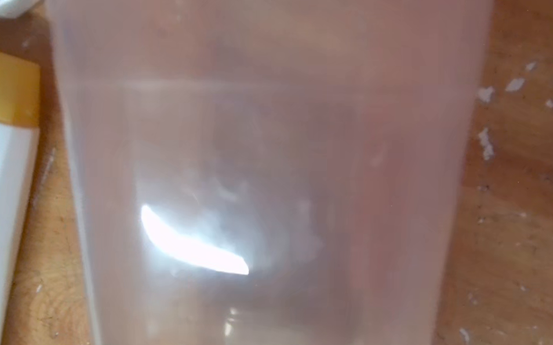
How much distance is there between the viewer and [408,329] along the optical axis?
124 millimetres

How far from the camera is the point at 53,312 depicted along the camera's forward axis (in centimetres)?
13.7

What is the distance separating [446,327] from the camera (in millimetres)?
124

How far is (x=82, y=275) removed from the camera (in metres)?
0.14

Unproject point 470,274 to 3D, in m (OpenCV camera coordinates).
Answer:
(0.061, 0.031, 0.123)

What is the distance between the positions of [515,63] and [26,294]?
179mm

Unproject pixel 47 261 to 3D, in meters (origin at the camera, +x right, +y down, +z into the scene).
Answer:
(-0.084, 0.031, 0.137)

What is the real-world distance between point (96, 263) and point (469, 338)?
128mm

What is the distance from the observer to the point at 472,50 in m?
0.12

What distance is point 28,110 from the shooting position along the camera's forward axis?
0.12m

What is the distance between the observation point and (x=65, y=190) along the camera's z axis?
135 millimetres

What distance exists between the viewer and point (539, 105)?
0.12 metres

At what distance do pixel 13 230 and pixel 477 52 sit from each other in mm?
154

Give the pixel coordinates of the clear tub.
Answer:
(257, 121)
